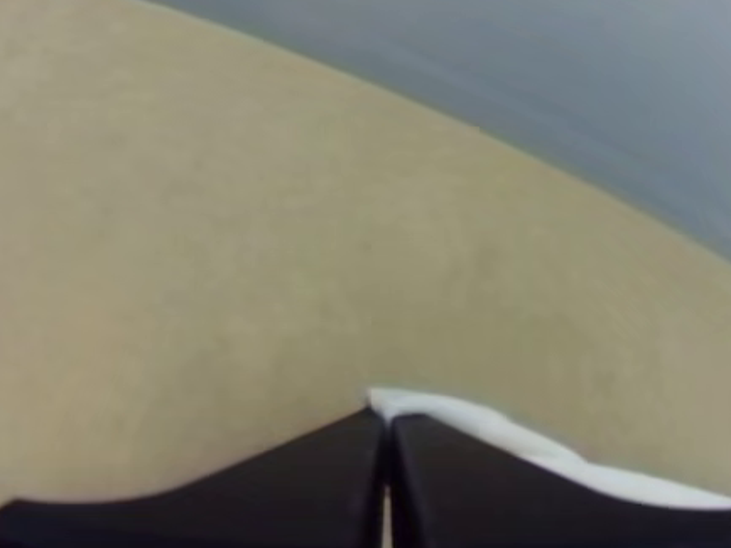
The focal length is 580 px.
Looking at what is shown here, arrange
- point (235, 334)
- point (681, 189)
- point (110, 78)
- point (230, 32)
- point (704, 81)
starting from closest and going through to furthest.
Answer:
point (235, 334) → point (110, 78) → point (230, 32) → point (704, 81) → point (681, 189)

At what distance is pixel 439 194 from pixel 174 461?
5.36 inches

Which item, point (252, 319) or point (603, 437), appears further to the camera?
point (603, 437)

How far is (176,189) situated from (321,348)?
0.223 feet

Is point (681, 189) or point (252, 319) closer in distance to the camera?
point (252, 319)

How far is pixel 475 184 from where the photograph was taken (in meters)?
0.229

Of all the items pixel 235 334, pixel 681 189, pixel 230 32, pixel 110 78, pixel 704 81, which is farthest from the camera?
pixel 681 189

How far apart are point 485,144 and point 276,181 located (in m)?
0.100

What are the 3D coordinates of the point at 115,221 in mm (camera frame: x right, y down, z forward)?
(-75, -16, 163)

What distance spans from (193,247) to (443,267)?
8.5 cm

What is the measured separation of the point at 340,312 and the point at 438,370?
0.035 metres

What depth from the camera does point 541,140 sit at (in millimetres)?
397

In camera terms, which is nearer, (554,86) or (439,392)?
(439,392)

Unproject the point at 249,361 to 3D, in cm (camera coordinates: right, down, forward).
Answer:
(-3.2, 2.4, 15.8)

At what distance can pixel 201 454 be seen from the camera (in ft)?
0.461

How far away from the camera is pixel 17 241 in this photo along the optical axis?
14.8 centimetres

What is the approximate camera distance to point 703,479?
197mm

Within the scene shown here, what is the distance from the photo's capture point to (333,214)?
7.66 inches

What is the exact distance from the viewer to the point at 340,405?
0.530ft

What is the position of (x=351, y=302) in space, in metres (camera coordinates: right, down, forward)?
(-0.004, 0.009, 0.180)

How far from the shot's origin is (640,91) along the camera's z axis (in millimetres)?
346

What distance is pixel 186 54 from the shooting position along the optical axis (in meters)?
0.208

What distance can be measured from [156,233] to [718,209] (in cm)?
42.9
